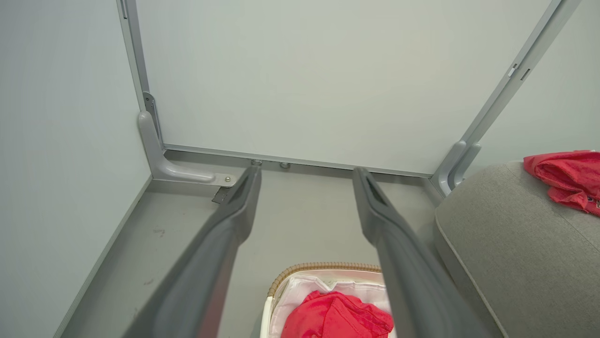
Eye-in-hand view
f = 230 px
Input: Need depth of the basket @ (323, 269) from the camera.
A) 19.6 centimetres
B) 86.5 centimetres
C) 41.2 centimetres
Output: C
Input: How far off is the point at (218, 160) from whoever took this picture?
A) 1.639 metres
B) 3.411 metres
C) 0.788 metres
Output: C
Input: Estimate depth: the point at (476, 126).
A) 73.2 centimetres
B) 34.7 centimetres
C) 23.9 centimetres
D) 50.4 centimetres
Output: A
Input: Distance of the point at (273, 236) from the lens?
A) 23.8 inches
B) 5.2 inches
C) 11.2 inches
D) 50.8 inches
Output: A
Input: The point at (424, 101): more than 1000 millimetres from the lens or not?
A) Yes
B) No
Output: B
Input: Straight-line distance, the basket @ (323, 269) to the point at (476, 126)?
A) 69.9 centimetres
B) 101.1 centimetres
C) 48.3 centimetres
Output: A
